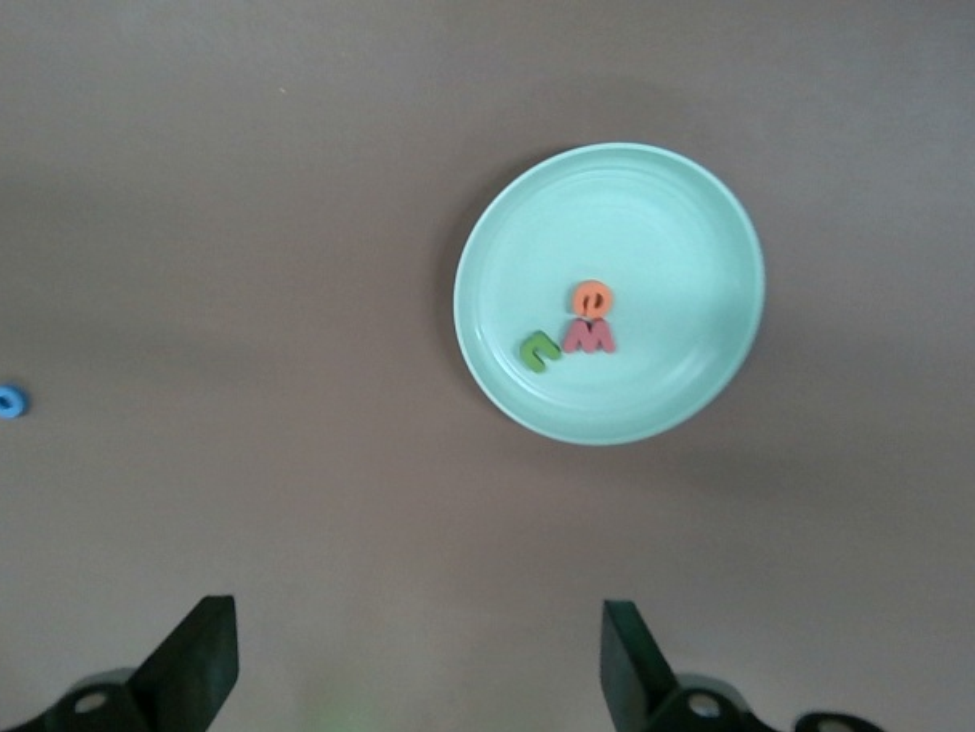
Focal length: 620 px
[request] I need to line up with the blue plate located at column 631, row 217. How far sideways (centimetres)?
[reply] 12.0 cm to the right
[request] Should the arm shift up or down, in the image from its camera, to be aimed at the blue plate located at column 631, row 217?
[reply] up
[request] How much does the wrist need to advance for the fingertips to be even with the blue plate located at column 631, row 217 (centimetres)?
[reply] 25.3 cm
